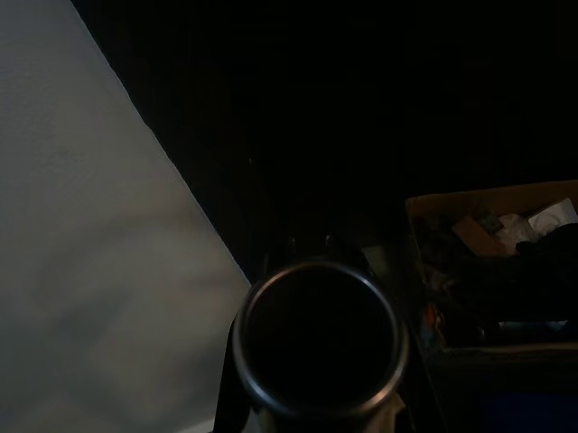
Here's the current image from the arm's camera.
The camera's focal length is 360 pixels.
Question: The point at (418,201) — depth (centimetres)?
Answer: Looks like 59.4 centimetres.

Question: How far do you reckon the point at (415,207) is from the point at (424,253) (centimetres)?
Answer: Roughly 7.9 centimetres.

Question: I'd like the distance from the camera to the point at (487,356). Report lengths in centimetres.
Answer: 51.9 centimetres from the camera.

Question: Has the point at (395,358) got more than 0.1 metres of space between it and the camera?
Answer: No.

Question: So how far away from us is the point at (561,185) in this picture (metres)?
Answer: It's roughly 0.577 metres from the lens.

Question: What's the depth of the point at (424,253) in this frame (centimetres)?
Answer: Its depth is about 59.9 centimetres.

